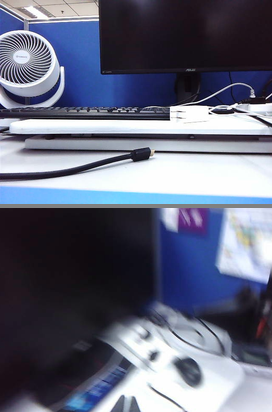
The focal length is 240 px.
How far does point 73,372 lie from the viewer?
69.3 centimetres

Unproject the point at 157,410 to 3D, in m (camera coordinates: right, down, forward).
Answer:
(0.057, 0.259, 0.614)

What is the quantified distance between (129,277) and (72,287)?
0.193m

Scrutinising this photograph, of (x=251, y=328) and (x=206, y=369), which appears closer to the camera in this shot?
(x=251, y=328)

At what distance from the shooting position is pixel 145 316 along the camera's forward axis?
37.85 inches

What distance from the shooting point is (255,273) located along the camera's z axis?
0.722 m

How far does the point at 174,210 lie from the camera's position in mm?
801

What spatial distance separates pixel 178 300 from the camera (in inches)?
39.49

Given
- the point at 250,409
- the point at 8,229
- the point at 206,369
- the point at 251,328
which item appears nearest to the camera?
the point at 251,328

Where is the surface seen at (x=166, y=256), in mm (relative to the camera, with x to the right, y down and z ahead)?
(120, -215, 927)

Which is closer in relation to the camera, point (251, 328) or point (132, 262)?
point (251, 328)

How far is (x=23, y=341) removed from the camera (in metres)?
0.485

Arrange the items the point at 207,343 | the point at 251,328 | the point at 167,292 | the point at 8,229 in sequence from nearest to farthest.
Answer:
the point at 251,328
the point at 8,229
the point at 207,343
the point at 167,292

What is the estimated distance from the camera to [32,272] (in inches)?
17.52

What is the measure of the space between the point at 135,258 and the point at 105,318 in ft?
0.616

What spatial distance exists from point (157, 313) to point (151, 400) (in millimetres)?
442

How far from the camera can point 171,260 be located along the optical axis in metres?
0.921

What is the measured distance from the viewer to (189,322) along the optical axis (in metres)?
0.967

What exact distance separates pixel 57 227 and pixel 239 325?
0.369m

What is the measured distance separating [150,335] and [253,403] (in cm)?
36.5

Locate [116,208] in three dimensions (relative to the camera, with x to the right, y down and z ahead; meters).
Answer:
(-0.046, -0.239, 0.554)

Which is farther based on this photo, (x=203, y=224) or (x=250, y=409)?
(x=203, y=224)

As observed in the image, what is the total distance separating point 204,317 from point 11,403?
0.609 metres
